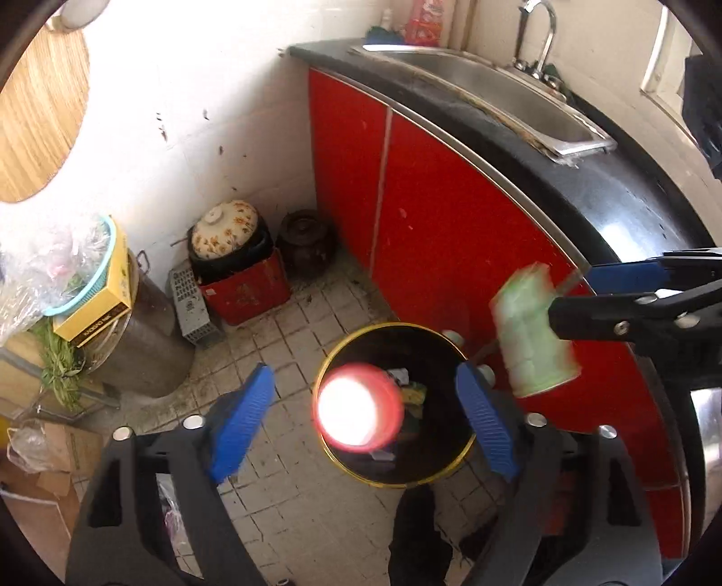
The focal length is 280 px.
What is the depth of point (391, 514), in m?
0.62
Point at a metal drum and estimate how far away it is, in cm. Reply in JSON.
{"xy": [144, 342], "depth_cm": 58.5}
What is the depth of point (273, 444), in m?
0.73
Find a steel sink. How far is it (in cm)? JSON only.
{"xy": [496, 90], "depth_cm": 48.7}
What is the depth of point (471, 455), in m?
0.71
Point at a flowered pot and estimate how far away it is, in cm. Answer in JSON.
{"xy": [235, 266], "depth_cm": 71.3}
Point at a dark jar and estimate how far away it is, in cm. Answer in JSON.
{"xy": [307, 238], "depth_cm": 87.4}
